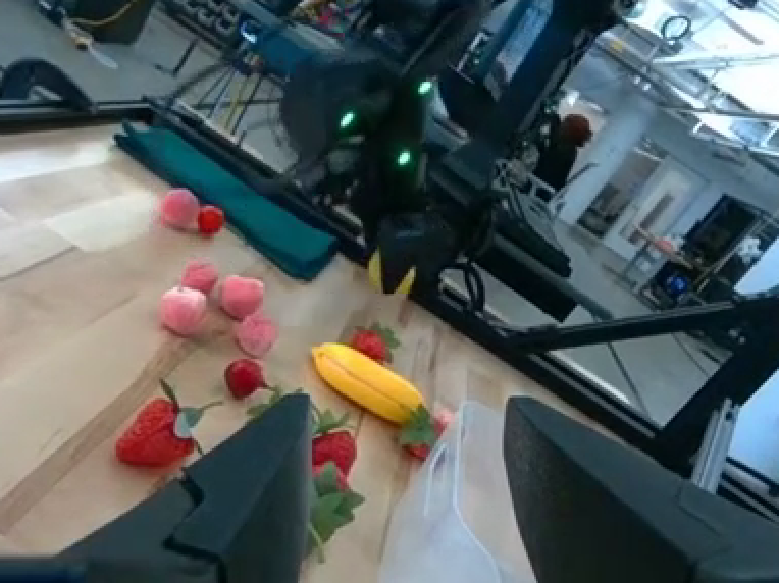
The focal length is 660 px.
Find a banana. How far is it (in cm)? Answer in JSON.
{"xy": [366, 382], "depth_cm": 41.0}
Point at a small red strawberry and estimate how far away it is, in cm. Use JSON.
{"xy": [211, 221], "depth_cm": 47.8}
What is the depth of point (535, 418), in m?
0.094
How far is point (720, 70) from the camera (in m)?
4.042
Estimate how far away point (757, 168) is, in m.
3.739
